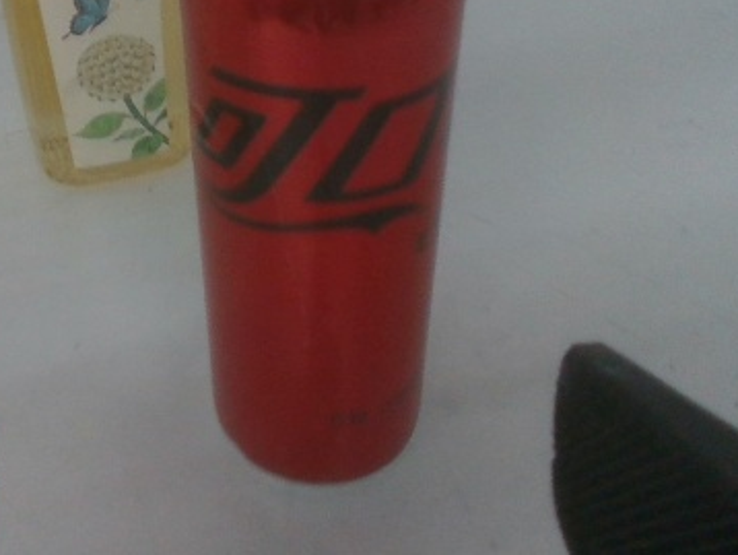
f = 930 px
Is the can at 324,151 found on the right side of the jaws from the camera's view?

Yes

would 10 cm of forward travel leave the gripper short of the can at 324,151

No

